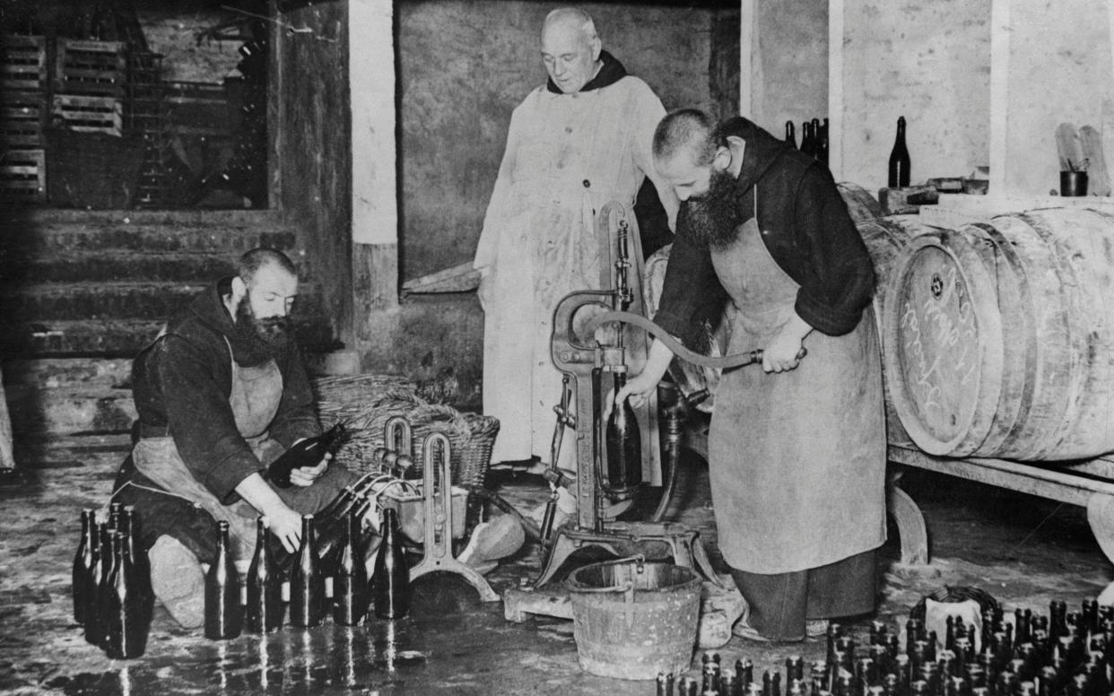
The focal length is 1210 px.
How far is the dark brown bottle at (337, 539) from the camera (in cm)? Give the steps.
Edges: (333, 502), (333, 575)
Actual span ~ 27.1 cm
Apparent span = 575 - 502 = 73 px
Distance from the camera = focal length * actual span / apparent span = 1210 * 27.1 / 73 = 449.2 cm
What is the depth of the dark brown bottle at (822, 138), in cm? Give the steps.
Edges: (823, 118), (823, 163)
Actual span ~ 27.2 cm
Apparent span = 163 - 118 = 45 px
Distance from the camera = focal length * actual span / apparent span = 1210 * 27.2 / 45 = 731.4 cm
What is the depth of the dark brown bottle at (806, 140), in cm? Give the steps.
Edges: (808, 121), (806, 153)
Actual span ~ 19.6 cm
Apparent span = sqrt((808 - 806)**2 + (153 - 121)**2) = 32 px
Distance from the camera = focal length * actual span / apparent span = 1210 * 19.6 / 32 = 741.1 cm
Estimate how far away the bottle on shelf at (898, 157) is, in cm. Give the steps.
Edges: (899, 116), (899, 189)
Actual span ~ 38.6 cm
Apparent span = 189 - 116 = 73 px
Distance from the camera = focal length * actual span / apparent span = 1210 * 38.6 / 73 = 639.8 cm
